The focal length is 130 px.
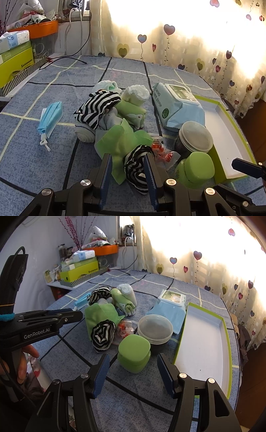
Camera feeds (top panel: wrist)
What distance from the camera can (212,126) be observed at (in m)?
0.336

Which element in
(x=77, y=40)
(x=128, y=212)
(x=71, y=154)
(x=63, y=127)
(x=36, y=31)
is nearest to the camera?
(x=128, y=212)

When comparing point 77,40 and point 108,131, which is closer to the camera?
point 108,131

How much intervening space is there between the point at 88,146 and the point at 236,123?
485mm

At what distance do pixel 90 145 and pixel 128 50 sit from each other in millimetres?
542

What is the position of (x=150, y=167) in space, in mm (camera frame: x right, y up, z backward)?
(14, -45, -94)

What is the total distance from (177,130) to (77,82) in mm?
323

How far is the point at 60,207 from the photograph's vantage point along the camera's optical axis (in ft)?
0.177

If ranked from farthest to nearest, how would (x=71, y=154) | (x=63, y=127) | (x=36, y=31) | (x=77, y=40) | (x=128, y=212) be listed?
(x=77, y=40)
(x=36, y=31)
(x=63, y=127)
(x=71, y=154)
(x=128, y=212)

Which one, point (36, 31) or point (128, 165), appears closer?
point (128, 165)

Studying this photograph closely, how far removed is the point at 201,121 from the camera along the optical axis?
0.266 metres

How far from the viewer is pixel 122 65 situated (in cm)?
55.5

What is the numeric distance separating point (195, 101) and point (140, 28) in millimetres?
502

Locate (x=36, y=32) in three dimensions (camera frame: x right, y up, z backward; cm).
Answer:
(-44.7, 38.2, -42.2)

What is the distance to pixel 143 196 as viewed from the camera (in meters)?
0.166

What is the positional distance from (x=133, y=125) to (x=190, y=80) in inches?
17.54

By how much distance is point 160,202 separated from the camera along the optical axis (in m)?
0.060

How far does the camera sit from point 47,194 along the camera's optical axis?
54mm

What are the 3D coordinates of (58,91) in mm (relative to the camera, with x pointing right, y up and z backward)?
(-213, 51, -334)

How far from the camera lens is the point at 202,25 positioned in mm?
578

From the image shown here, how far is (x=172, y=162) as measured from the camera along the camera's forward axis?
0.201m

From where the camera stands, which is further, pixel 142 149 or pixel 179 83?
pixel 179 83

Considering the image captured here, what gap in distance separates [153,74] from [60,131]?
41.7 cm
